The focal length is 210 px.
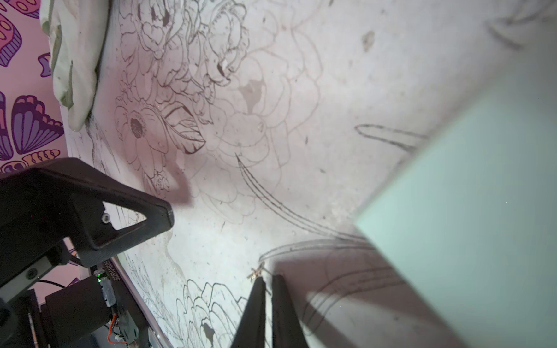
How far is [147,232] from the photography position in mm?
123

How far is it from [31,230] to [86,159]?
8.71 inches

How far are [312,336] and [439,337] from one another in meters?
0.05

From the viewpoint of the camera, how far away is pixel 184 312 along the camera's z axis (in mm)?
171

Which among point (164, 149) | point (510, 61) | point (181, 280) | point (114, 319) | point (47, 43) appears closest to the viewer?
point (510, 61)

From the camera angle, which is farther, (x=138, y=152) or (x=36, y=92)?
(x=36, y=92)

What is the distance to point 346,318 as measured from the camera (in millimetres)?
81

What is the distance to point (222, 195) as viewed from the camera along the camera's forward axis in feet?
0.37

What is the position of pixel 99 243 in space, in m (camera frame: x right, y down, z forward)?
(-0.116, 0.042, 0.133)

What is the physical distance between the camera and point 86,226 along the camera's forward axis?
5.07 inches

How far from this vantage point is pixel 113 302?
0.27m

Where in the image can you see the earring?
[257, 273]

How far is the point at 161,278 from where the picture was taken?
0.19 m

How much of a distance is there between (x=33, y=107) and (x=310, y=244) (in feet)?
1.96

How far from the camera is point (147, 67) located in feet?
0.45

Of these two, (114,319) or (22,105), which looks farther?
(22,105)

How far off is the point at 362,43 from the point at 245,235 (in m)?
0.09

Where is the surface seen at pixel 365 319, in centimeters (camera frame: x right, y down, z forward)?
(3.0, 4.6, 7.6)
